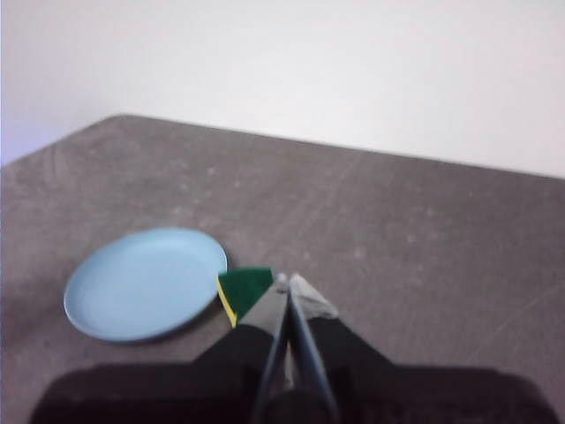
Looking at pixel (216,296) and pixel (459,65), the one further back is pixel (459,65).
The depth of pixel (318,113) is 84.0 centimetres.
Seen from the camera, pixel (457,301) lies at a depth of 48.7 centimetres.
Of pixel (207,173) and pixel (248,301), nearest the camera position is pixel (248,301).
From the look of it, pixel (317,345) is 8.7 centimetres from the camera.
